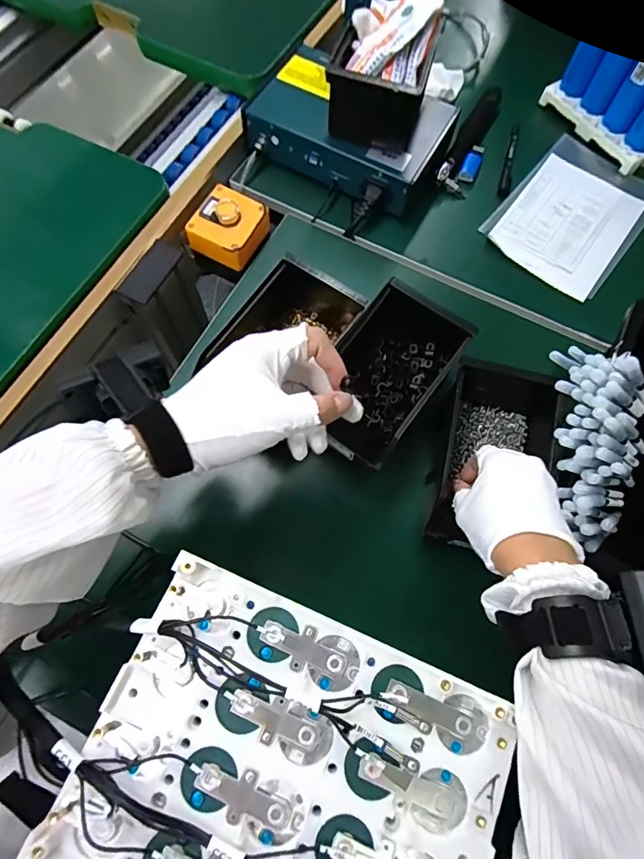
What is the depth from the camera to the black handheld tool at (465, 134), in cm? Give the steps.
Opposite edges: (497, 87), (442, 186)
Actual span parallel to the image plane ≈ 15.9 cm
Span in the image = sqrt((497 - 442)^2 + (186 - 87)^2) = 113 px
Focal length ≈ 450 px
Distance = focal length * actual span / span in the image = 450 * 15.9 / 113 = 63.3 cm
